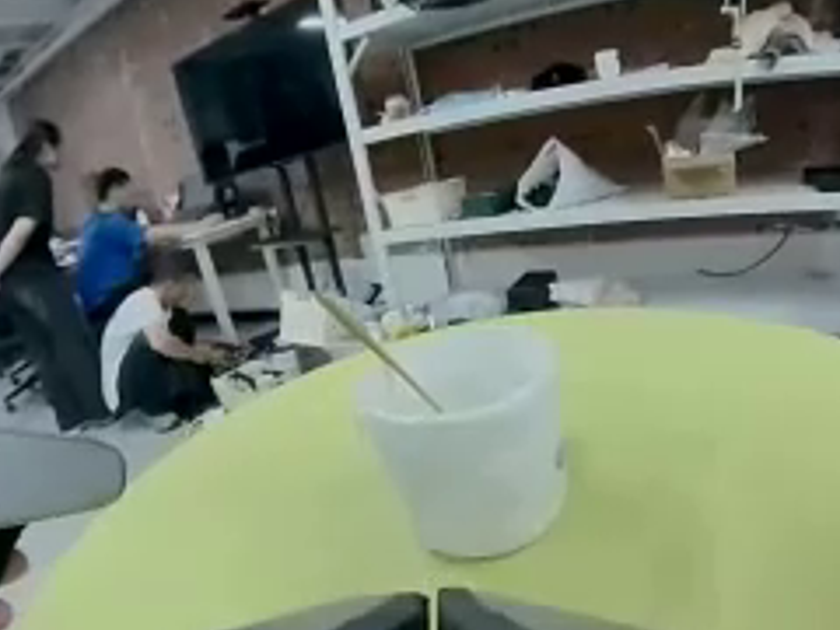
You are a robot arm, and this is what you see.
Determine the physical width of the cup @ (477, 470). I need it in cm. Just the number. 8.7
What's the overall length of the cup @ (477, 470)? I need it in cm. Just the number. 13.1
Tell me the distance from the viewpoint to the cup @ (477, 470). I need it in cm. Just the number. 23.7
